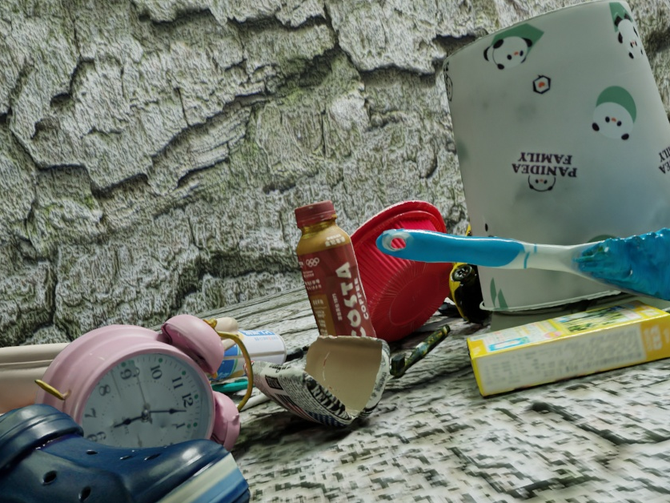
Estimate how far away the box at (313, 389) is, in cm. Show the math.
Opposite edges: (253, 374), (388, 379)
True size parallel to the image plane ≈ 10.7 cm
Apparent size = √((388 - 253)² + (379 - 374)²) = 135 px
Focal length ≈ 730 px
Distance from the camera = focal length · true size / apparent size = 730 · 10.7 / 135 = 57.9 cm
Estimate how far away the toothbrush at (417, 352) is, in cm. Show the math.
Opposite edges: (390, 374), (448, 325)
True size parallel to the image plane ≈ 7.8 cm
Apparent size = √((448 - 390)² + (374 - 325)²) = 76 px
Distance from the camera = focal length · true size / apparent size = 730 · 7.8 / 76 = 74.9 cm
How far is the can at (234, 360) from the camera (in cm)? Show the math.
Opposite edges: (211, 378), (285, 355)
True size parallel to the image plane ≈ 8.8 cm
Apparent size = √((285 - 211)² + (378 - 355)²) = 77 px
Distance from the camera = focal length · true size / apparent size = 730 · 8.8 / 77 = 83.4 cm
